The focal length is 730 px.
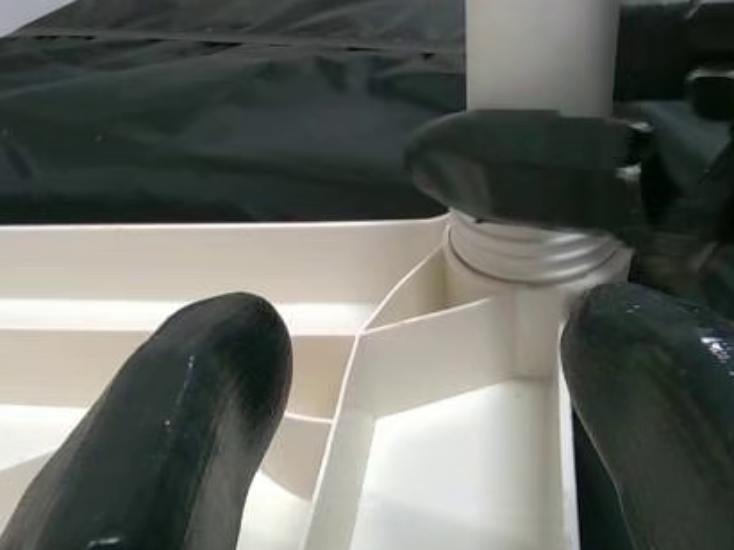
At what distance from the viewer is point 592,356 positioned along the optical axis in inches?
3.50

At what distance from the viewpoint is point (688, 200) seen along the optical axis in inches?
5.53

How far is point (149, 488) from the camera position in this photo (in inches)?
2.32

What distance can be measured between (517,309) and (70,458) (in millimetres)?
137

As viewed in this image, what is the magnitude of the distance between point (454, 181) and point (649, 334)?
0.09 m

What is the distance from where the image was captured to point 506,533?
159 mm

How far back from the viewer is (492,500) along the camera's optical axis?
6.56 inches

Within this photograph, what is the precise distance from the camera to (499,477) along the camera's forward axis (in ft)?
0.56

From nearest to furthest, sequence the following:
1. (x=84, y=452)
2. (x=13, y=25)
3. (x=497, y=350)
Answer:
(x=84, y=452)
(x=497, y=350)
(x=13, y=25)

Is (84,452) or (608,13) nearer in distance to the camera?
(84,452)

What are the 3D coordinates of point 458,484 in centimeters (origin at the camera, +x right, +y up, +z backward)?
(2.2, -5.0, -17.2)

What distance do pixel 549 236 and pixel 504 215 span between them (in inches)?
0.77

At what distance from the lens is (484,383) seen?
7.66 inches

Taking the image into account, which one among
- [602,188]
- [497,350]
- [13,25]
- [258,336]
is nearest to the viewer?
[258,336]

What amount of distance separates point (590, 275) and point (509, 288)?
0.02m

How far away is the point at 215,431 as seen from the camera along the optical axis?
0.07m

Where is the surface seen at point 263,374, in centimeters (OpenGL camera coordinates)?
(-1.3, -1.2, -9.0)

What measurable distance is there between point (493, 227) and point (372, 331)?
0.128 feet

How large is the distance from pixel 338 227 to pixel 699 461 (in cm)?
16.0

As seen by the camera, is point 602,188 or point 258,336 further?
point 602,188

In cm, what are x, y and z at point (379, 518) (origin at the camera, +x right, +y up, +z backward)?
(0.3, -5.6, -16.7)

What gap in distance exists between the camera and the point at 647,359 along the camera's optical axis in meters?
0.07
